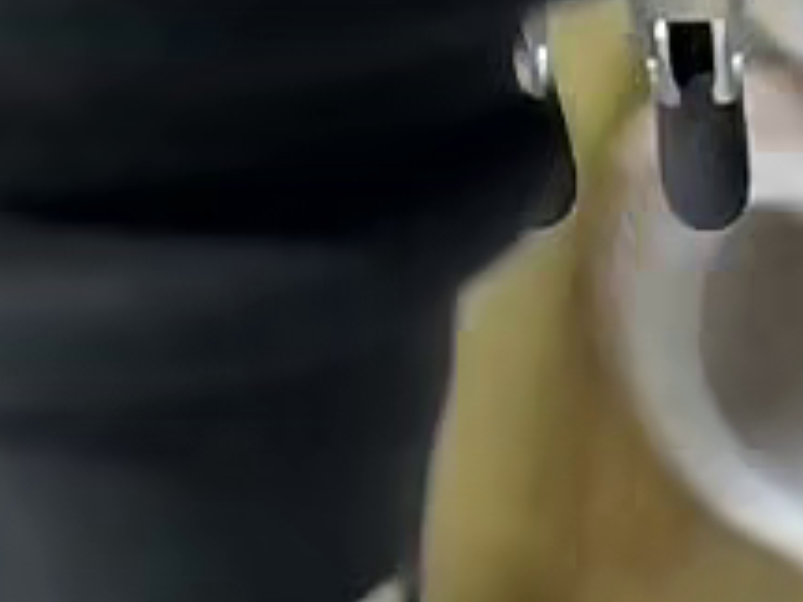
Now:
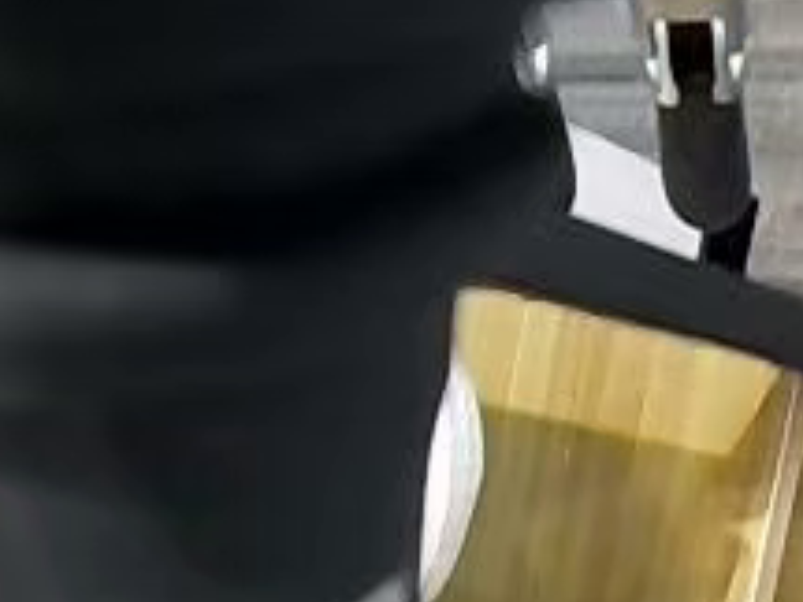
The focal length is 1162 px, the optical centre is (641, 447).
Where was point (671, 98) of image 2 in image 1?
on the gripper
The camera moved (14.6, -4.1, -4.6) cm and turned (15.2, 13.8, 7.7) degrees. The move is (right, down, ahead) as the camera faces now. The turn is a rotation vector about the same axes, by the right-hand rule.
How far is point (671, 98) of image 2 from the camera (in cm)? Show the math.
In image 1: it moves with the camera, so can't triangulate
Depth ~ 16.1 cm
